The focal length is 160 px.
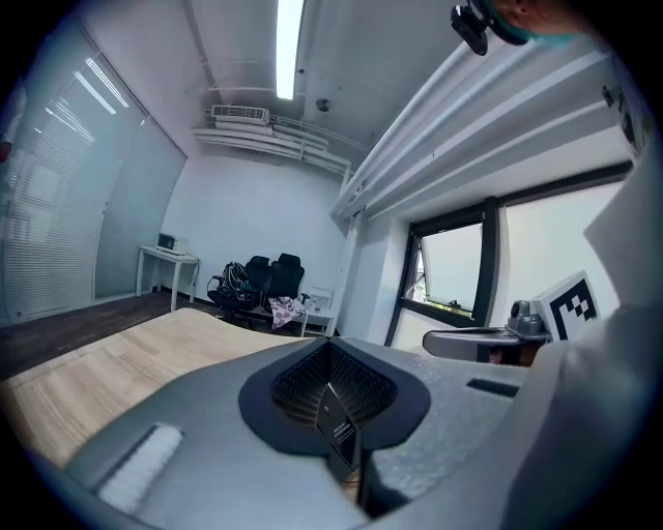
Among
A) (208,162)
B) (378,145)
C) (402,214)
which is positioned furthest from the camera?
(208,162)

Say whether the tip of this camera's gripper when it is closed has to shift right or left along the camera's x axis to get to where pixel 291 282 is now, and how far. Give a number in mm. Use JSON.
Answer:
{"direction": "left", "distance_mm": 592}

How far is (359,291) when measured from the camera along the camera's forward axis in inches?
79.68

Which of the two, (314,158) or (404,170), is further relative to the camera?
(314,158)

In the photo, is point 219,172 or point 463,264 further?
point 219,172

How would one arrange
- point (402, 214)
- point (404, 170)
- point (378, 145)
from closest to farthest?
1. point (378, 145)
2. point (404, 170)
3. point (402, 214)

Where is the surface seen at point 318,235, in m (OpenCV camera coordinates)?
(-0.190, -0.451, 2.610)

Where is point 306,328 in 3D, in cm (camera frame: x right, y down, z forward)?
(-39.0, 109.9, 245.5)

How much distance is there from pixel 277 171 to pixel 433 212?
2.52 metres

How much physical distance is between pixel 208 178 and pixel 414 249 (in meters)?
3.38

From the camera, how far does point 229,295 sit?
1.68m

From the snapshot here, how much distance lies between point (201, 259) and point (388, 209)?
9.406ft

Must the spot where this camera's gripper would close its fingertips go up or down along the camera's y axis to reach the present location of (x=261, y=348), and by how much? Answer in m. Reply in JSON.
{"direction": "down", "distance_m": 0.241}

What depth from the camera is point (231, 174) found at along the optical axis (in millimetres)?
2267

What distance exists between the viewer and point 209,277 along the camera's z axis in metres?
2.15

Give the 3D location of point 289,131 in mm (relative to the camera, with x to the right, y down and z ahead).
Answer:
(-635, -2060, 2018)

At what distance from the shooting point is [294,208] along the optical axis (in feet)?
8.29

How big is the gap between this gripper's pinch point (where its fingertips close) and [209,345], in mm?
513

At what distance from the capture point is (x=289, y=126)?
204.1 cm

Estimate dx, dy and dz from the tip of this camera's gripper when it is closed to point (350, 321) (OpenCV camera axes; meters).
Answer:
(0.278, 0.762, 1.955)

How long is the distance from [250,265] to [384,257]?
1.89m

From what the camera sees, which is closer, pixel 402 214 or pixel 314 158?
pixel 402 214

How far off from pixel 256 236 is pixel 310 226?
89.6 centimetres

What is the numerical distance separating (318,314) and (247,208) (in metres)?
2.01

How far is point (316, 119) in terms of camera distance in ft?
6.34

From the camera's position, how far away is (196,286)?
6.837 feet

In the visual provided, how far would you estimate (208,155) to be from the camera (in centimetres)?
214.7
